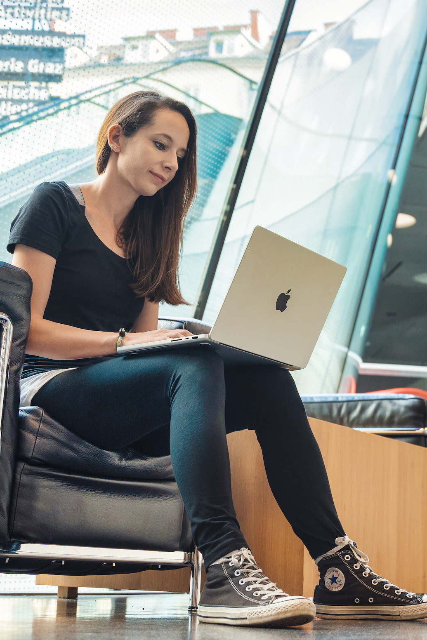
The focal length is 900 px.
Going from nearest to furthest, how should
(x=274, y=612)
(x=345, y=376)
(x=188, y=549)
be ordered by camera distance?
(x=274, y=612) → (x=188, y=549) → (x=345, y=376)

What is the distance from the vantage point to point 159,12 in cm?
397

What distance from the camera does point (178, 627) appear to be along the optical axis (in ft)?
4.87

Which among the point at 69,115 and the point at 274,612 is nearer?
the point at 274,612

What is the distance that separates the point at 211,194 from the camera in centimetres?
459

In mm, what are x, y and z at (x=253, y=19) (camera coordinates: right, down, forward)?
(195, -1472, 4459)

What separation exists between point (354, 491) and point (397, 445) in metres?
0.27

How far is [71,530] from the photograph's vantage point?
188cm

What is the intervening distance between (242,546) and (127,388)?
0.42 meters

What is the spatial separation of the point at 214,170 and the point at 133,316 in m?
2.45

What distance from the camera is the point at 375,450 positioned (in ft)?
8.53

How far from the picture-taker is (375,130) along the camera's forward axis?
565 centimetres

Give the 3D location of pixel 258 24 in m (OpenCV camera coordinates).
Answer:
(0.22, -1.45, 4.48)

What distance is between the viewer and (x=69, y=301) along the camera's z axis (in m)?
2.10

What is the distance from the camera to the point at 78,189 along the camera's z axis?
2211 mm

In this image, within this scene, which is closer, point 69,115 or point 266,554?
point 266,554

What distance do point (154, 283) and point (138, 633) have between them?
1049 mm

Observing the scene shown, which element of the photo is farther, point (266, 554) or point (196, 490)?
point (266, 554)

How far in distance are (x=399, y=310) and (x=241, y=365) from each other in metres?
6.19

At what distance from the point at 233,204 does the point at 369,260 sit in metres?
2.10

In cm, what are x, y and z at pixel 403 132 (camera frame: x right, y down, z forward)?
(138, -135, 653)

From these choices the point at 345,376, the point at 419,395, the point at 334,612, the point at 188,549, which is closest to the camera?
the point at 334,612

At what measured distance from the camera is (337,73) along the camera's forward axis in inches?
194
